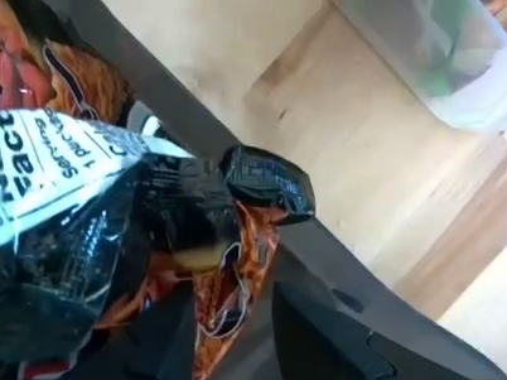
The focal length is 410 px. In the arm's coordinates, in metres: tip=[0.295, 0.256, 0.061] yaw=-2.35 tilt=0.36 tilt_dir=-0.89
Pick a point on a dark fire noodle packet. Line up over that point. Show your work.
Dark fire noodle packet: pixel (28, 237)
Where the gripper would land: (233, 299)
Error right in the picture ≈ -0.041 m
Error up in the picture ≈ 0.017 m
Picture right, in the arm's axes = (cos(yaw), sin(yaw)) = (cos(-2.35), sin(-2.35)) = (-0.703, -0.711)
Picture up, in the arm's axes = (-sin(yaw), cos(yaw)) = (0.711, -0.703)
Move = error right × picture right + error up × picture up = -0.041 × (-0.703, -0.711) + 0.017 × (0.711, -0.703) = (0.041, 0.017) m
Goal = tip + move = (0.295, 0.256) + (0.041, 0.017) = (0.336, 0.273) m
Distance to move = √(0.041² + 0.017²) = 0.044 m
Lined up before moving (within 0.02 m)? 0.044 ≥ 0.02, so no
